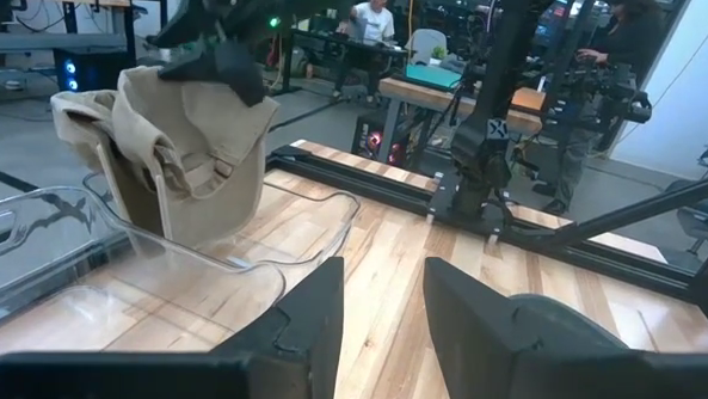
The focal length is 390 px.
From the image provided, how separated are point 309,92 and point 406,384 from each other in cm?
460.5

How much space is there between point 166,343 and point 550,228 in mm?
584

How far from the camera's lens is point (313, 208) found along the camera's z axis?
624mm

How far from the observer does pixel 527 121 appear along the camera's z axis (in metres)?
1.72

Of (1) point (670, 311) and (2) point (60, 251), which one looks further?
(1) point (670, 311)

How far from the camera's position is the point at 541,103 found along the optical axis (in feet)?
6.30

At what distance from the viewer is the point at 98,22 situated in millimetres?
3337

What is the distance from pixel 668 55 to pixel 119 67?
15.522 feet

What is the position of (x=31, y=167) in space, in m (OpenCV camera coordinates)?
(-1.751, -0.172, 2.070)

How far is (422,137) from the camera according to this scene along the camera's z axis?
2370 mm

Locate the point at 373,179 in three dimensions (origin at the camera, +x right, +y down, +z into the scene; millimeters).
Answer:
(36, -37, 737)

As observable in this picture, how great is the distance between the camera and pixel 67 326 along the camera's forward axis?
1.118 ft

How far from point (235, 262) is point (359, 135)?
2.22 metres

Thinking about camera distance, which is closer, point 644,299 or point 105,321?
point 105,321

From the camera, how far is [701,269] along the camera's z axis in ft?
1.84

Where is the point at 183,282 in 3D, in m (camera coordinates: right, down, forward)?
(-0.187, 0.091, 0.418)

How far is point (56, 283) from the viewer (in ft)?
1.23

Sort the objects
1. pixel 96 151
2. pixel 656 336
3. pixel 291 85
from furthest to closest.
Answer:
1. pixel 291 85
2. pixel 656 336
3. pixel 96 151

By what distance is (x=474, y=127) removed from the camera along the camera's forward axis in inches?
23.26

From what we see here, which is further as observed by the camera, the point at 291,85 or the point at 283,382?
the point at 291,85

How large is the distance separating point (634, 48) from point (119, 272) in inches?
128.80

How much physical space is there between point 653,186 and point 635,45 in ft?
5.70

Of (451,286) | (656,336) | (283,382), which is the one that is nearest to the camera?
(283,382)
